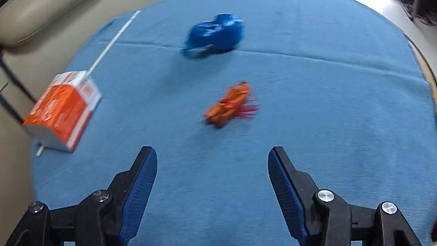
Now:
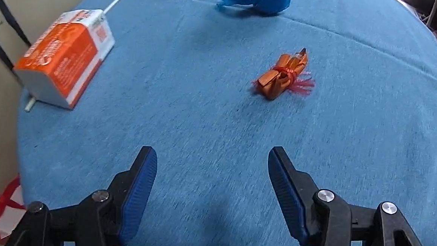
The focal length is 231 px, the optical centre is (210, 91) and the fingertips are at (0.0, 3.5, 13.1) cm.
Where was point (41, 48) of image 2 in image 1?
[43, 107]
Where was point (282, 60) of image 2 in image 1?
[229, 92]
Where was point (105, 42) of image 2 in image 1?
[93, 96]
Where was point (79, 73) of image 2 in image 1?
[74, 123]
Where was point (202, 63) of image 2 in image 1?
[167, 104]
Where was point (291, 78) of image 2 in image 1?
[234, 107]
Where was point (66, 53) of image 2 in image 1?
[62, 109]
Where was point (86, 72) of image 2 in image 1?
[80, 122]
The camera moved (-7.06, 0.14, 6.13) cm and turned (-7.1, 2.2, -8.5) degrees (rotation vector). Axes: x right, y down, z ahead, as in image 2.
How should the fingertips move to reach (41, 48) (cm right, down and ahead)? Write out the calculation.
Same point in image 1: (43, 107)
Lens distortion: too large to triangulate
Estimated depth ~ 23.0 cm
Right of the camera ~ -21.4 cm
Down from the camera ~ -5.5 cm
From the fingertips = (right, down, depth) - fingertips = (-21.4, -5.5, 23.0) - (0.0, 3.5, 13.1) = (-21.4, -9.0, 9.9) cm
Would closing now pinch that exact spot? no
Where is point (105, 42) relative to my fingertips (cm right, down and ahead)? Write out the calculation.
Same point in image 1: (93, 96)
Lens distortion: too large to triangulate
Estimated depth ~ 30.8 cm
Right of the camera ~ -15.5 cm
Down from the camera ~ -7.3 cm
From the fingertips = (right, down, depth) - fingertips = (-15.5, -7.3, 30.8) - (0.0, 3.5, 13.1) = (-15.5, -10.8, 17.7) cm
Would closing now pinch that exact spot? no
